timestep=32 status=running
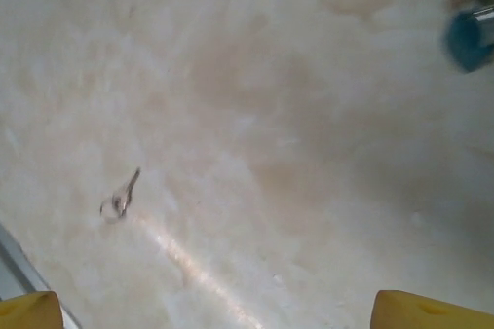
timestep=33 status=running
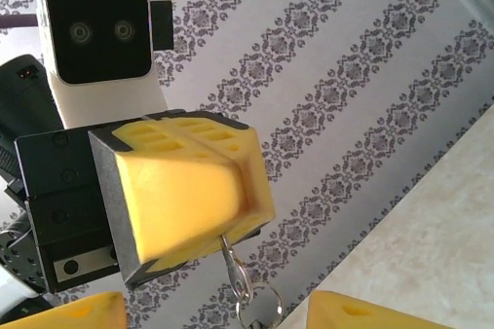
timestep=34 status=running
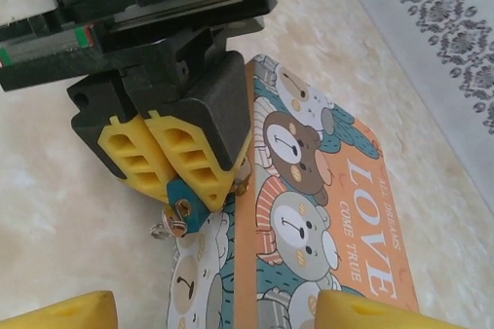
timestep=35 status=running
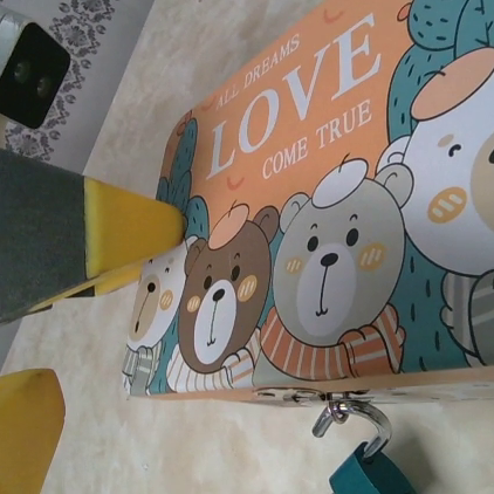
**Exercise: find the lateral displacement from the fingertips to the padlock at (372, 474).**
Right by 1.0 inches

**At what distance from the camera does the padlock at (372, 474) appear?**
Roughly 5.7 inches

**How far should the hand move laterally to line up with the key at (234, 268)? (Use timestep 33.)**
Right by 0.2 inches

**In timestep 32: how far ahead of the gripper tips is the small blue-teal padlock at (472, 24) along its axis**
Roughly 4.4 inches

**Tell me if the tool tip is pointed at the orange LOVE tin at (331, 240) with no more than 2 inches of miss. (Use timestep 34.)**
No

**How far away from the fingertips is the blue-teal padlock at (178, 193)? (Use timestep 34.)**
Roughly 3.0 inches

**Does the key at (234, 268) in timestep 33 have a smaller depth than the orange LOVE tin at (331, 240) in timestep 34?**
Yes

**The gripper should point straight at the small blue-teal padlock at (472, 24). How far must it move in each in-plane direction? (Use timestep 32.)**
Right by 4.6 inches, up by 2.2 inches

